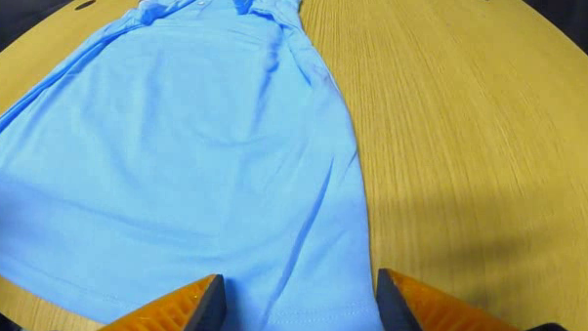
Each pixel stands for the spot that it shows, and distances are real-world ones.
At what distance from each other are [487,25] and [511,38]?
0.04 meters

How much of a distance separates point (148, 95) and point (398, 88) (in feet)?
0.70

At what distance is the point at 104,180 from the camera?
0.19 meters

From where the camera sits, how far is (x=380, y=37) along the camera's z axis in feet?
0.99

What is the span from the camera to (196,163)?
0.659 feet

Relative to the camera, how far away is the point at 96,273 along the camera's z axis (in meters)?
0.15

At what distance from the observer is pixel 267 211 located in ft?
0.57

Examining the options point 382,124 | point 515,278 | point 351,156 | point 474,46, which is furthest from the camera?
point 474,46

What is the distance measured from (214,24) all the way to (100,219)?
288mm

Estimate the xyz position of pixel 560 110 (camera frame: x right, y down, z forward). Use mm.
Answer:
(255, -56, 214)

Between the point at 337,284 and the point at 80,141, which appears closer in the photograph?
the point at 337,284

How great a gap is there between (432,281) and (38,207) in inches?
10.47

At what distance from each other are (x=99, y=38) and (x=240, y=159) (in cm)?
31.0

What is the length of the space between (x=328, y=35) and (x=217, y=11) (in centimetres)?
17.6

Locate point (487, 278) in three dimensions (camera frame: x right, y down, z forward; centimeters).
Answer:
(10.3, 7.0, 13.4)

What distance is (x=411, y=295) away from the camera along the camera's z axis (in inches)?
4.58

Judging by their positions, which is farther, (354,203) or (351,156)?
(351,156)

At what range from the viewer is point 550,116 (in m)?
0.21

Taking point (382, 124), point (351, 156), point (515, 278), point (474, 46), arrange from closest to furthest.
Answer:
point (515, 278), point (351, 156), point (382, 124), point (474, 46)

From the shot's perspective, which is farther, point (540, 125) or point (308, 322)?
point (540, 125)

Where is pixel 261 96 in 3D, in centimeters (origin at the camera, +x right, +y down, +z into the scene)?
(-2.6, -6.2, 24.1)

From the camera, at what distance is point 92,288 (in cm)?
14.1

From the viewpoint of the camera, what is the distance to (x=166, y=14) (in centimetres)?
37.7
